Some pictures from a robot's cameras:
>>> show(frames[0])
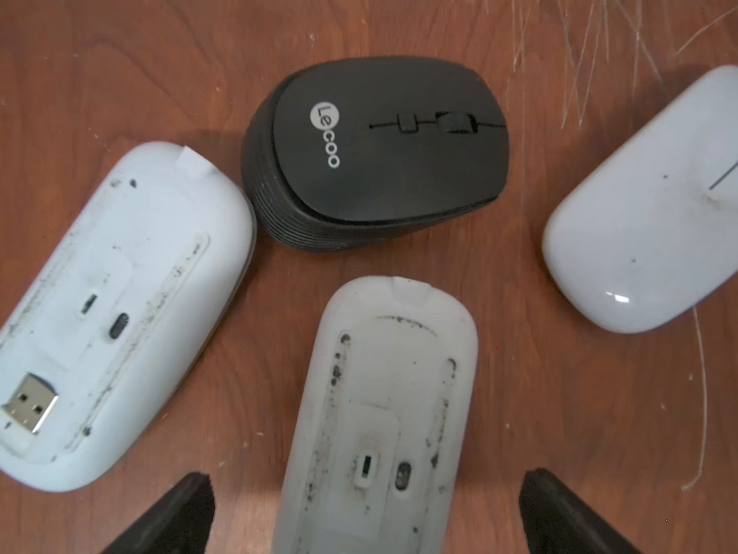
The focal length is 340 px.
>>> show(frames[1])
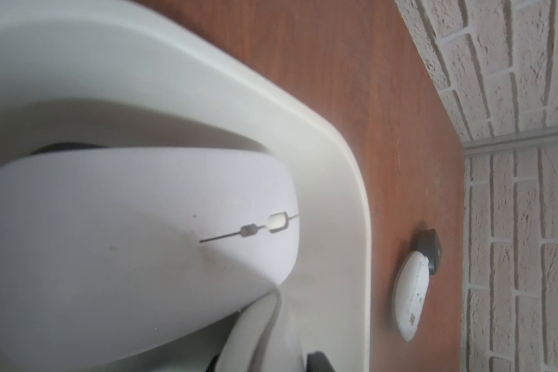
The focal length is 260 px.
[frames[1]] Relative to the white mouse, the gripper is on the right.
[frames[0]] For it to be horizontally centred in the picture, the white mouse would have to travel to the left.
